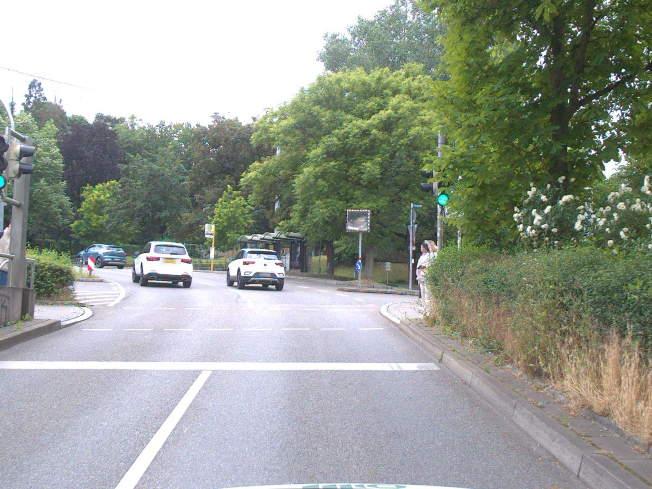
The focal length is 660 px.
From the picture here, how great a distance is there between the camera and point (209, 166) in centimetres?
6759

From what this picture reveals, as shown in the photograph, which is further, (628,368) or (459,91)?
(459,91)

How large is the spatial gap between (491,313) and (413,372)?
1.41m

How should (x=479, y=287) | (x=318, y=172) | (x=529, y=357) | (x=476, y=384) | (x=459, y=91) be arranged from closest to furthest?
(x=529, y=357)
(x=476, y=384)
(x=479, y=287)
(x=459, y=91)
(x=318, y=172)

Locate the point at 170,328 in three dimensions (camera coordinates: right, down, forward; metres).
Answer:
(-2.80, 1.43, 11.79)

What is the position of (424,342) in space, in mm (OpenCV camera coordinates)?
(1518, 1445, 10193)

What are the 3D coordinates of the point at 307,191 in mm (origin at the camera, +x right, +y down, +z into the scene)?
(-948, -2572, 33320)

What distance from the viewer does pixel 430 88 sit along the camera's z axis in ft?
32.8

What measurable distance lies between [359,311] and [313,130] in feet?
66.9

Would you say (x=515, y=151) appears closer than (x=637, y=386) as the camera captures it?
No

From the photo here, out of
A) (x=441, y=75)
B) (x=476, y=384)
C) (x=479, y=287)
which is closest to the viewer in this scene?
(x=476, y=384)

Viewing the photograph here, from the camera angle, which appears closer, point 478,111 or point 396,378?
point 396,378

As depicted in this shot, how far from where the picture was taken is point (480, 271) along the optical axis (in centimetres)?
951

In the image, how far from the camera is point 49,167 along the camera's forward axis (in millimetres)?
63290

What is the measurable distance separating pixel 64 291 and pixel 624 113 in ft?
40.8

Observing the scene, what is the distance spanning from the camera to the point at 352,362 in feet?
28.1

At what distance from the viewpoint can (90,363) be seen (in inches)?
328

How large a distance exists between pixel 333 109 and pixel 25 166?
2677 centimetres

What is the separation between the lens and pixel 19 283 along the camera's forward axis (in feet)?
35.8

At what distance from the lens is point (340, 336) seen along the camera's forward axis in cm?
1098

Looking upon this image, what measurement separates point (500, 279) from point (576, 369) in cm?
285

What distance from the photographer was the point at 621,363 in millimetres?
5036

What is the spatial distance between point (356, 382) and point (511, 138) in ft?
19.0
